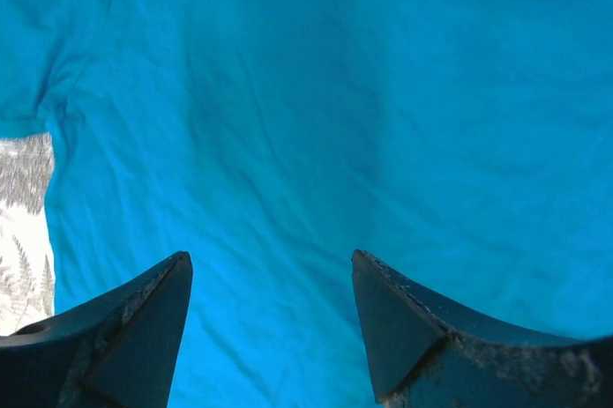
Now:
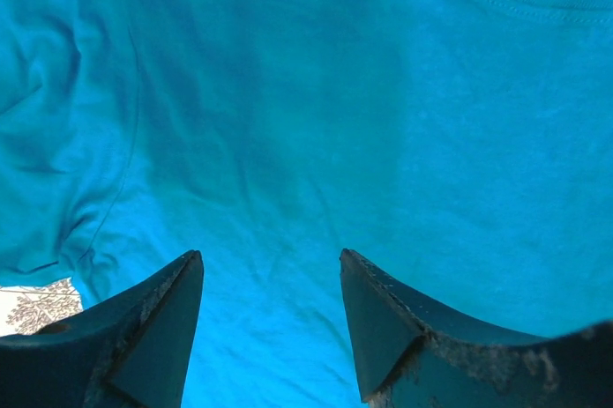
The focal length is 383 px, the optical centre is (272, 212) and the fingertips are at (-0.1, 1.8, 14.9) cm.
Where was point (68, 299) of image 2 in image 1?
[41, 157]
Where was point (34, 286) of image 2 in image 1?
[15, 140]
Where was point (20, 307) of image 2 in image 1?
[0, 164]
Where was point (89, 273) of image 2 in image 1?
[61, 120]
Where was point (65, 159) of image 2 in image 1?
[53, 19]
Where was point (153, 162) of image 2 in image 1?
[121, 33]
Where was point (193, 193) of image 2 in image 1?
[151, 61]
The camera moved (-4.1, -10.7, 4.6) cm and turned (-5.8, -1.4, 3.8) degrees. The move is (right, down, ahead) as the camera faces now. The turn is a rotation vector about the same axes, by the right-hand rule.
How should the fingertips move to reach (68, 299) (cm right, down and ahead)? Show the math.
In image 1: (41, 157)
Lens distortion: small
With the camera's turn undone = (41, 157) rotated by (5.8, 1.4, -3.8) degrees = (45, 133)
Shift in y = 133 − 299 = -166 px
Pixels from centre = 133 − 212 = -79 px
Depth = (focal length × move down − pixels from centre × move ahead) / shift = (383 × (-10.7) − (-79) × 4.6) / (-166) = (-4098.1 − (-363.4)) / (-166) = -3734.7 / (-166) = 22.5 cm
Right of the camera = (x − centre x) × depth / focal length = (68 − 272) × 22.5 / 383 = -12.0 cm
Down from the camera = (y − centre y) × depth / focal length = (299 − 212) × 22.5 / 383 = 5.1 cm
Offset = (right, down, depth) − fingertips = (-12.0, 5.1, 22.5) − (-0.1, 1.8, 14.9) = (-11.9, 3.3, 7.6) cm
Between the fingers? no
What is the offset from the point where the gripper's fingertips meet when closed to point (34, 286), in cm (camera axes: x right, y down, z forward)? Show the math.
In image 1: (15, 140)
Lens distortion: small
With the camera's turn undone = (15, 140) rotated by (5.8, 1.4, -3.8) degrees = (17, 118)
Shift in y = 118 − 286 = -168 px
Pixels from centre = 118 − 212 = -94 px
Depth = (focal length × move down − pixels from centre × move ahead) / shift = (383 × (-10.7) − (-94) × 4.6) / (-168) = (-4098.1 − (-432.4)) / (-168) = -3665.7 / (-168) = 21.8 cm
Right of the camera ≈ -13.7 cm
Down from the camera ≈ 4.3 cm
Offset = (right, down, depth) − fingertips = (-13.7, 4.3, 21.8) − (-0.1, 1.8, 14.9) = (-13.6, 2.5, 6.9) cm
Between the fingers? no
